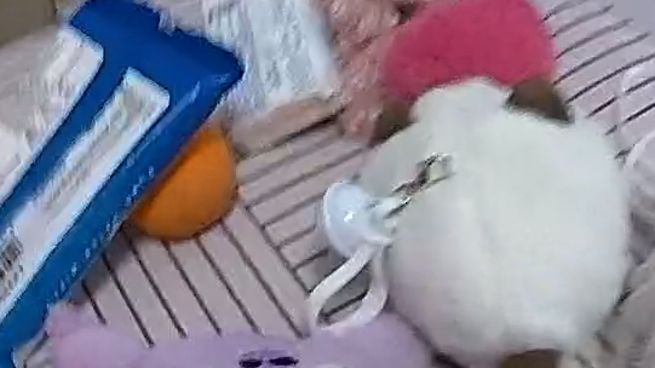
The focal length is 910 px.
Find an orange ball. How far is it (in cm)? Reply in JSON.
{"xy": [189, 195], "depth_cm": 28.8}
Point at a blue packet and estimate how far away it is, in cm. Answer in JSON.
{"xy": [72, 182], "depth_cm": 27.0}
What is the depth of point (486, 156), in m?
0.227
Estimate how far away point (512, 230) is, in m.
0.218
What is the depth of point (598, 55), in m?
0.344
